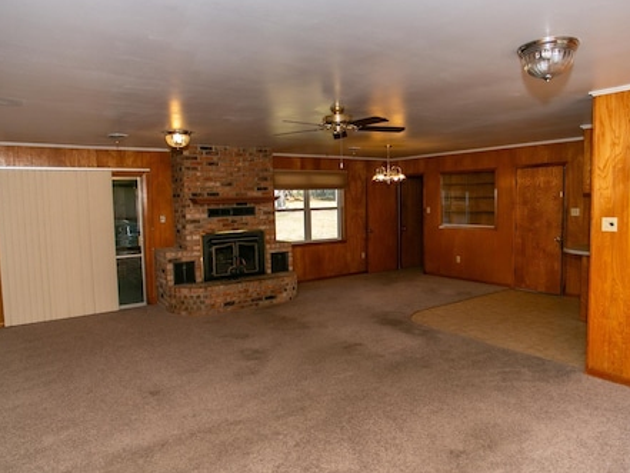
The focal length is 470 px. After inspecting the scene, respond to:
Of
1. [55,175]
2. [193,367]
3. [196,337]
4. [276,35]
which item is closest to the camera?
[276,35]

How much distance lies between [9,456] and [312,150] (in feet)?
19.2

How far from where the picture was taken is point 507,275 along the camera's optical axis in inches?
303

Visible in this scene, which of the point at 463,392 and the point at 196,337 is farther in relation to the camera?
the point at 196,337

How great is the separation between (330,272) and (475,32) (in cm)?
673

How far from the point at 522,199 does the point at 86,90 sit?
6450 mm

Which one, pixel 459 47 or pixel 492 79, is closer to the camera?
pixel 459 47

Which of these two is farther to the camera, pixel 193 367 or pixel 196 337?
pixel 196 337

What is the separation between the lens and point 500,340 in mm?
4803

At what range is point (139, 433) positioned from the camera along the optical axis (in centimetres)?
310

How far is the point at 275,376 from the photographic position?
4.02m

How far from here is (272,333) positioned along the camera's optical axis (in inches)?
209

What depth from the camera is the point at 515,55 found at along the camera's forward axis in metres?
2.68

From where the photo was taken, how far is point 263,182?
7258 mm

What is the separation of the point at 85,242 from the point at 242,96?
159 inches

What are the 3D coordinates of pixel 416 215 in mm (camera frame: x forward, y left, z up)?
(10041, -2202, 463)

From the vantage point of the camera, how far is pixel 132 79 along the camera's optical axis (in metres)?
3.06

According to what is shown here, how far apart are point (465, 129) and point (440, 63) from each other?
290 cm

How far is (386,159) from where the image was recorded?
9.30 m

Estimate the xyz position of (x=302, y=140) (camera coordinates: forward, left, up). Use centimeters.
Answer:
(632, 17, 130)

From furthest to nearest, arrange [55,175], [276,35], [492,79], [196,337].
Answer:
[55,175] > [196,337] > [492,79] > [276,35]

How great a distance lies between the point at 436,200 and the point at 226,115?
5423 mm

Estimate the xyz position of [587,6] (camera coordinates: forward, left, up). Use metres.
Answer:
(2.01, -1.19, 1.00)
